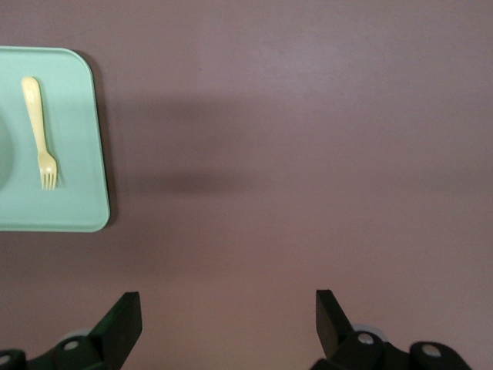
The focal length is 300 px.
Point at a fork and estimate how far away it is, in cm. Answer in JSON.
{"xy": [47, 163], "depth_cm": 43.7}
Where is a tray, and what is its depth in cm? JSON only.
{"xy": [74, 207], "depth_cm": 46.4}
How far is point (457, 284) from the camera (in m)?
0.516
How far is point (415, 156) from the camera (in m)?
0.443
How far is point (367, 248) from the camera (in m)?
0.492
